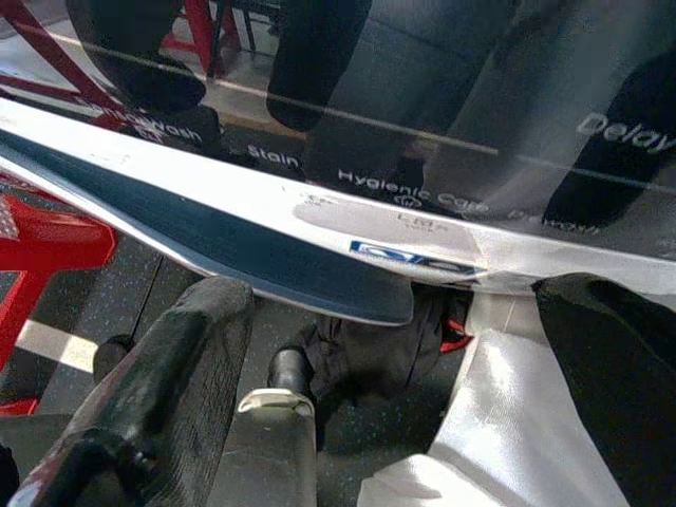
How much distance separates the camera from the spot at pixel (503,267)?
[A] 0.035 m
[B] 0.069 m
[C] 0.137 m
C

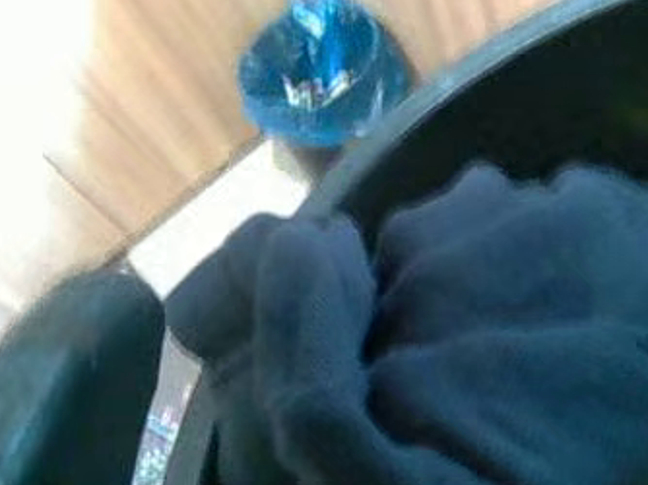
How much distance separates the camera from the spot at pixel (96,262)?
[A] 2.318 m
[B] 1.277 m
B

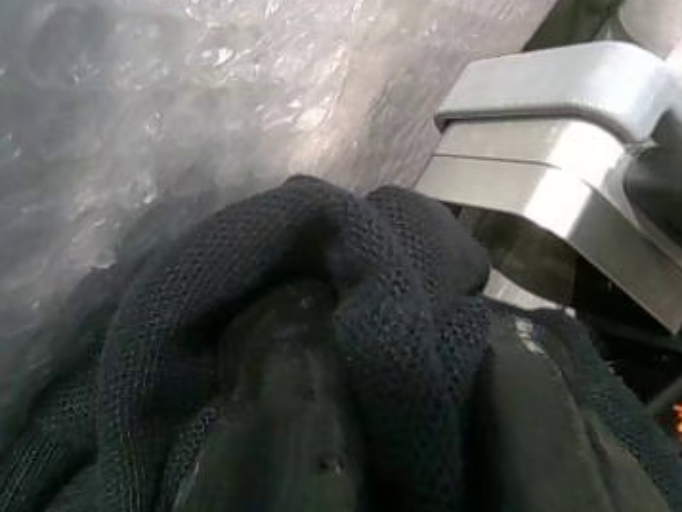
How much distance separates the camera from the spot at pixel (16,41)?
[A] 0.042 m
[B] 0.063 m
B

